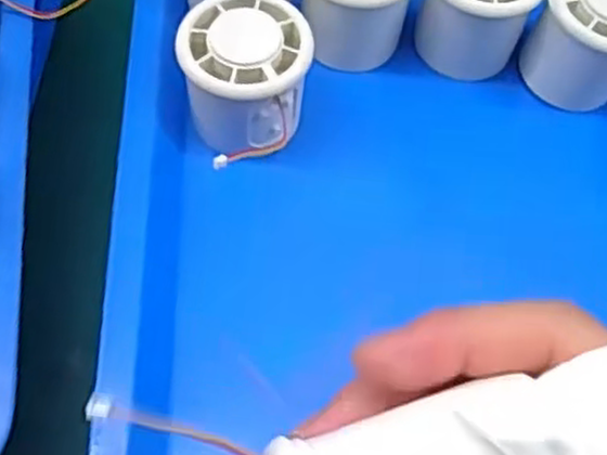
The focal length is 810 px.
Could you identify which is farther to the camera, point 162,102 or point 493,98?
point 493,98

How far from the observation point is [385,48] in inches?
15.64

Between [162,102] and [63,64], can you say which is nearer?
[162,102]

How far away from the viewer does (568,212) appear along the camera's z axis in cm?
38.2

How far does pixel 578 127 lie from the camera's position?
391 millimetres

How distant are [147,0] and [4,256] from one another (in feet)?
0.456

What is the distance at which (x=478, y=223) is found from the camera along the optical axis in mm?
395

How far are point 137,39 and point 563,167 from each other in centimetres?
21.2

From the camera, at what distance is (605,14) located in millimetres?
350

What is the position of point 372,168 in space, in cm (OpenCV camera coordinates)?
(3.5, -3.0, 40.7)

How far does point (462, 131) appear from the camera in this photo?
408 millimetres

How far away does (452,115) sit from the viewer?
409 mm

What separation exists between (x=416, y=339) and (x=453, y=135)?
249mm

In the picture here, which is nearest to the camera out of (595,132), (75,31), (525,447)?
(525,447)

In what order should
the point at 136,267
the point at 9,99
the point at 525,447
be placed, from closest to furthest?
the point at 525,447 < the point at 136,267 < the point at 9,99

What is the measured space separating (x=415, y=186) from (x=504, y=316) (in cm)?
23.2

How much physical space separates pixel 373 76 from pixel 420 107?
29 millimetres

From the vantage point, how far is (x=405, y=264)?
1.288ft

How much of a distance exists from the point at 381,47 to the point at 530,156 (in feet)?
0.301

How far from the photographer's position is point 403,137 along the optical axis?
0.409 meters

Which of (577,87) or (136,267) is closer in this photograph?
(136,267)

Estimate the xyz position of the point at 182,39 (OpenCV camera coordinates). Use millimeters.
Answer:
(-51, -80, 337)

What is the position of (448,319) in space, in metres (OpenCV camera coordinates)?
(0.031, 0.019, 0.176)
